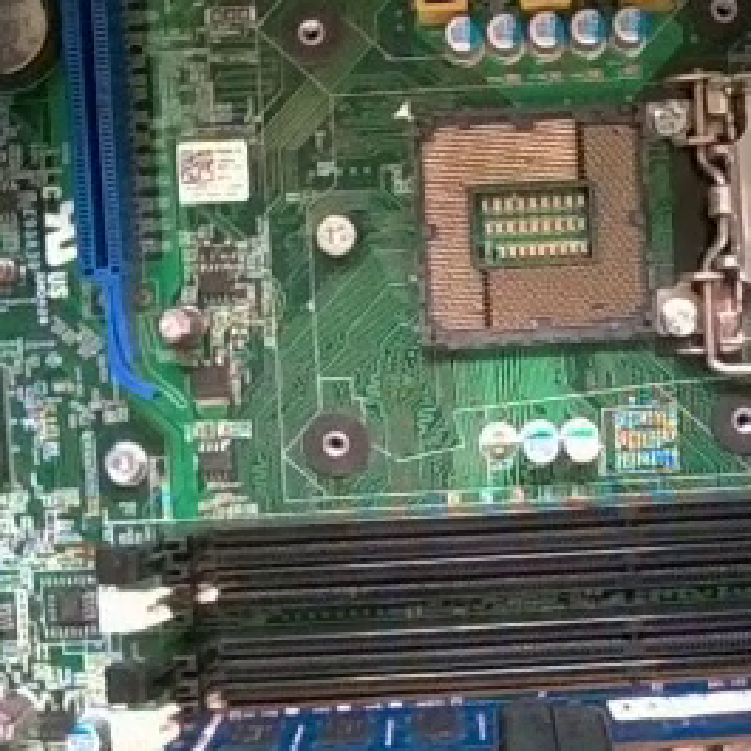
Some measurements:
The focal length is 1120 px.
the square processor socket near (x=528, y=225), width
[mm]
roughly 39 millimetres

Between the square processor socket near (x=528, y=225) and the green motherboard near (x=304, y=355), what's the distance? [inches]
About 1.9 inches apart.

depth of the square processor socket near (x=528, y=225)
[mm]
It's 204 millimetres away.

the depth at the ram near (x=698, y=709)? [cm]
Looks like 18.1 centimetres.

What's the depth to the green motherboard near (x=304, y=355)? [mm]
Somewhere near 206 millimetres.

